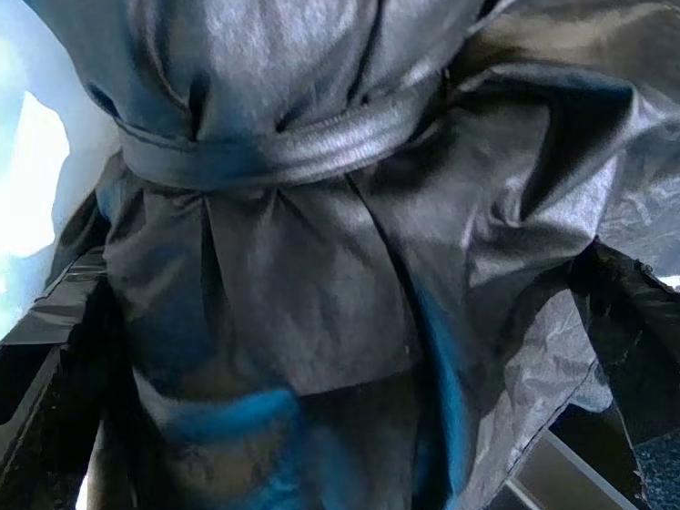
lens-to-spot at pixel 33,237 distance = 126 mm
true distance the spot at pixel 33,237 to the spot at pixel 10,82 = 36 mm
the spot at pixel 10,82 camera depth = 103 mm
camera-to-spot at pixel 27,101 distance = 108 mm
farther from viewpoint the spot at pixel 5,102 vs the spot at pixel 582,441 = the spot at pixel 582,441
